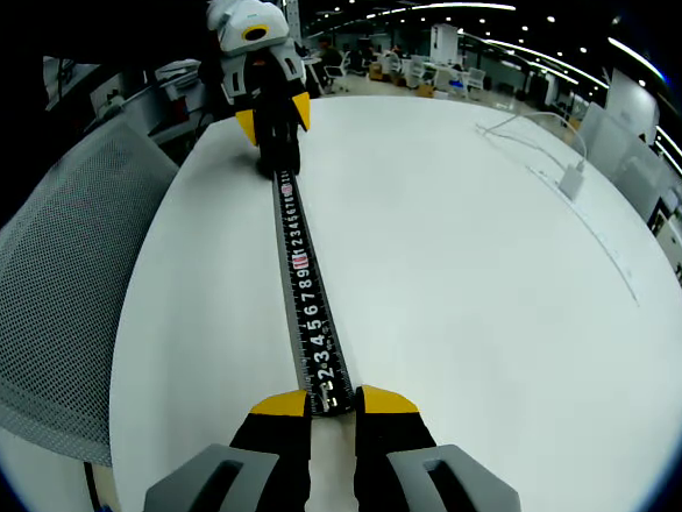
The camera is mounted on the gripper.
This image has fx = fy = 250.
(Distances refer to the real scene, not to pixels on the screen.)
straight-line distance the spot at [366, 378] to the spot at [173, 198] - 302 millimeters
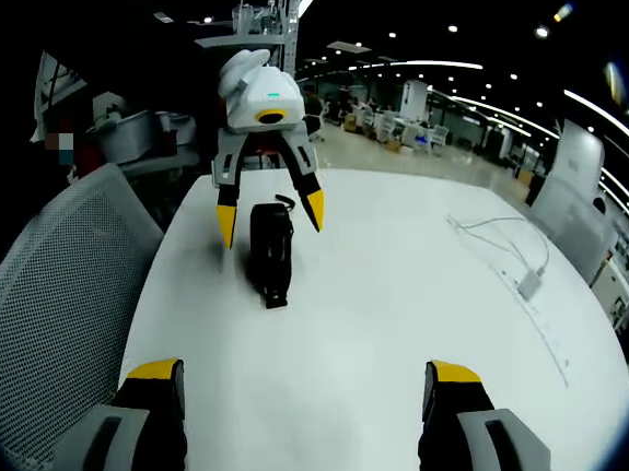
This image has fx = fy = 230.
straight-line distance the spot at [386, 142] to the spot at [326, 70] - 2393 millimeters
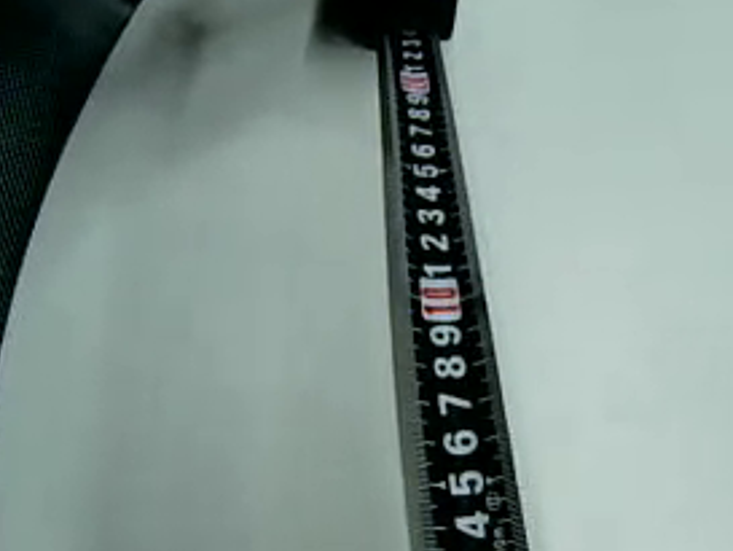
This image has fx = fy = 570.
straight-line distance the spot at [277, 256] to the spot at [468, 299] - 66 millimeters
